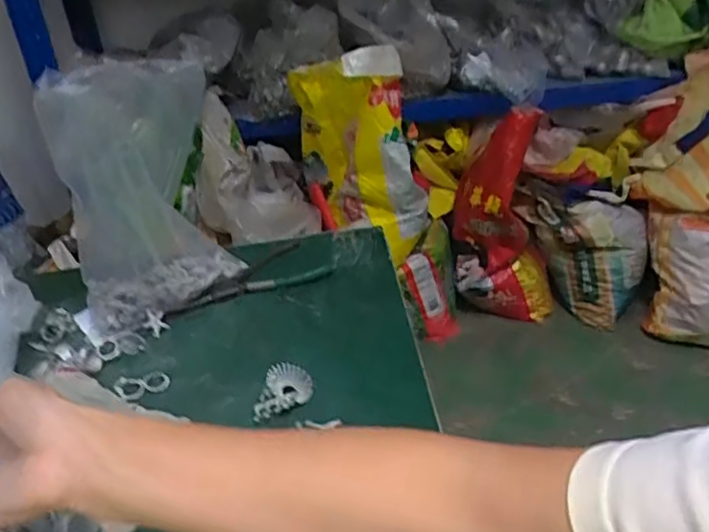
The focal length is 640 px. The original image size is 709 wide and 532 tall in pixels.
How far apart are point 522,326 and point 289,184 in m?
0.784

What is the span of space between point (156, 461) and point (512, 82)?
5.546 feet

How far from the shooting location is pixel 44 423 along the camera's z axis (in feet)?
1.140

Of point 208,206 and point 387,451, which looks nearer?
point 387,451

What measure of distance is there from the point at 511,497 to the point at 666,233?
156.5cm

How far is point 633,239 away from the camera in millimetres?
1729

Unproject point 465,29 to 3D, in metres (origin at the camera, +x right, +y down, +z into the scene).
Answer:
(0.318, -0.679, 1.823)

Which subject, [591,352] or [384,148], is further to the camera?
[591,352]

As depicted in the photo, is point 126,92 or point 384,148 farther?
point 384,148

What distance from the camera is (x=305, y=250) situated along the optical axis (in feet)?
2.498

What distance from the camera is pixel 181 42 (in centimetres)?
172.3

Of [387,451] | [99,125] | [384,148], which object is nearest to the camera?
[387,451]

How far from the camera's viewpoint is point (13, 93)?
1846 mm

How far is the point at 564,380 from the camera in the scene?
159.2 cm

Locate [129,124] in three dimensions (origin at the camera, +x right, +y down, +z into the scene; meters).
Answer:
(-0.208, -0.131, 0.587)

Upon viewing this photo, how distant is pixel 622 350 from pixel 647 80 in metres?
0.726

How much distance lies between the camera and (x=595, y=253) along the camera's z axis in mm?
1782

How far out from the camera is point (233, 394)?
573mm

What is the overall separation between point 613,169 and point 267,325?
1624 millimetres

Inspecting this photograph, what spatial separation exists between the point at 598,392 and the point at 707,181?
659mm

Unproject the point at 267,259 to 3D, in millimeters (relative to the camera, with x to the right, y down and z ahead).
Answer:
(-101, -7, 741)

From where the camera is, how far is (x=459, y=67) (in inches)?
73.94

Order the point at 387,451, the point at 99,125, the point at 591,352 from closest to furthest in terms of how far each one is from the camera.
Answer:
the point at 387,451, the point at 99,125, the point at 591,352
